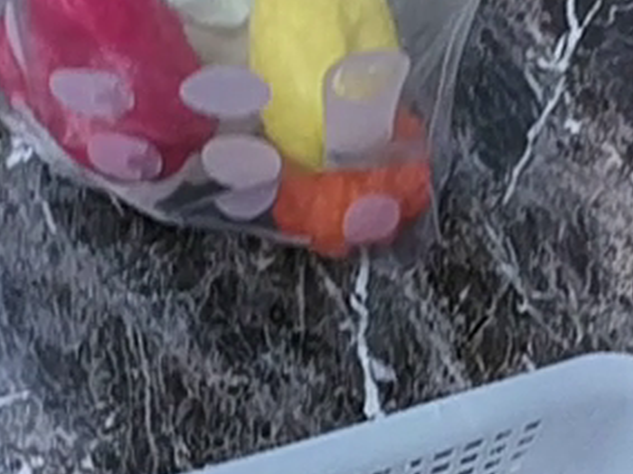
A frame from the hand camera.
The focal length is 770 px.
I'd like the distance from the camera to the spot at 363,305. ~13.7 in
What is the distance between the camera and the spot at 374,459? ~8.7 in
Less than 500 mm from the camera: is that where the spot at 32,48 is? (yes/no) yes
